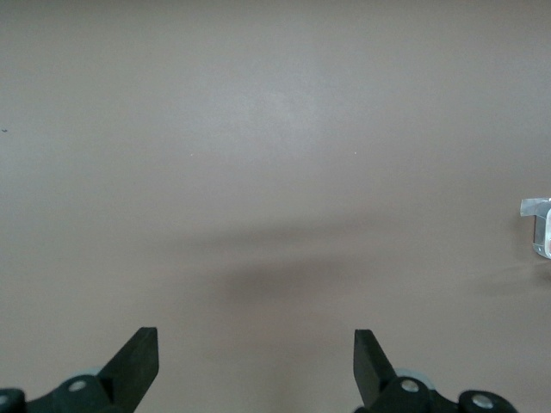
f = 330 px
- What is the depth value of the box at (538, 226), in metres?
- 0.580 metres
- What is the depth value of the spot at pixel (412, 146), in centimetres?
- 56.4 centimetres
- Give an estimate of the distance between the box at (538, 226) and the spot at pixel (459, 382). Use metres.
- 0.323 metres
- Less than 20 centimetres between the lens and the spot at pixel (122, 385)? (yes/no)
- yes
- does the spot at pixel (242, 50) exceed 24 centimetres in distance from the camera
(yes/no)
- yes
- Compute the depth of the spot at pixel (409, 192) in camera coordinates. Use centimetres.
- 57.5 centimetres
